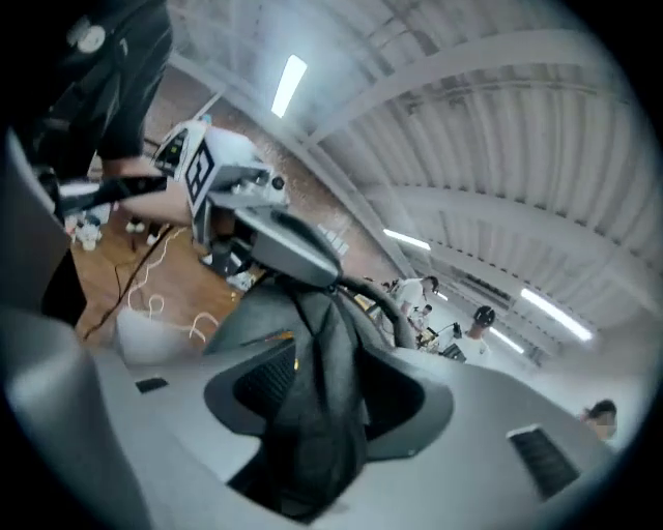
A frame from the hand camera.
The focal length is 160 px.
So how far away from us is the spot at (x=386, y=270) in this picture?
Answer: 5.89 m
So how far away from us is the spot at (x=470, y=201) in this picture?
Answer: 1.57 m
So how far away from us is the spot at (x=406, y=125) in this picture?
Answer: 1.44 m
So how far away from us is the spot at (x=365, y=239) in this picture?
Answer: 4.80 m
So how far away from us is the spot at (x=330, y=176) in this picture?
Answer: 3.44 m
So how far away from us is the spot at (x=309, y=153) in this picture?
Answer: 3.03 m
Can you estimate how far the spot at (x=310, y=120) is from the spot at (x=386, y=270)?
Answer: 5.31 m
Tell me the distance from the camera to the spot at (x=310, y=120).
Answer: 2.38 m
